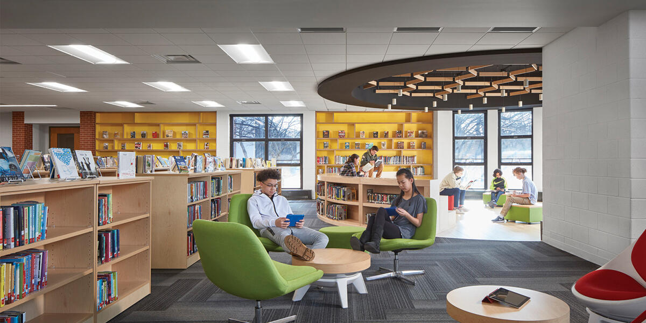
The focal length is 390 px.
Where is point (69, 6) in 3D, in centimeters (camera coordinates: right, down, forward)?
(-265, -162, 412)

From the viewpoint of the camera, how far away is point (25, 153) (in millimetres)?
2762

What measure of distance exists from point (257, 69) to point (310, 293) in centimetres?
490

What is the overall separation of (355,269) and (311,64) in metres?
4.67

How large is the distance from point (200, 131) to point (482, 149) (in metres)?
9.36

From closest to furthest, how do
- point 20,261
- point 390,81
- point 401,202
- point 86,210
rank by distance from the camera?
1. point 20,261
2. point 86,210
3. point 401,202
4. point 390,81

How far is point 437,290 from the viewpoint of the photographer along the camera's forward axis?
3.82 meters

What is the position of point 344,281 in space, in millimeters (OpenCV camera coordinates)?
(188, 1030, 3389)

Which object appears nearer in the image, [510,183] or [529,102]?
[529,102]

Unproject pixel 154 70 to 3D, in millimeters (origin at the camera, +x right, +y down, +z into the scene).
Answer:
(-3201, -1726, 7496)

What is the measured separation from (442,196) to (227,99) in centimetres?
660

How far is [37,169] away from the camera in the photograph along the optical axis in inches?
253

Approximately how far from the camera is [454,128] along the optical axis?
12961mm

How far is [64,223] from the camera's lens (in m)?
2.86

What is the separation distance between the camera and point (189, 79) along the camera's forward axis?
27.2ft

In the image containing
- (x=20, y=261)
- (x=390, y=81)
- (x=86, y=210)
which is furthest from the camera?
(x=390, y=81)

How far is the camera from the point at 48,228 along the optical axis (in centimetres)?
279

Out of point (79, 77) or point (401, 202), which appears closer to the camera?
point (401, 202)

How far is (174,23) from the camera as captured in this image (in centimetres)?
462

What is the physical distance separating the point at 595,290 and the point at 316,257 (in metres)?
2.00

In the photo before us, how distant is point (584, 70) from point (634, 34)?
75cm

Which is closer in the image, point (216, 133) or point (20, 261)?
point (20, 261)

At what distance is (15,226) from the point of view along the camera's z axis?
2.24m
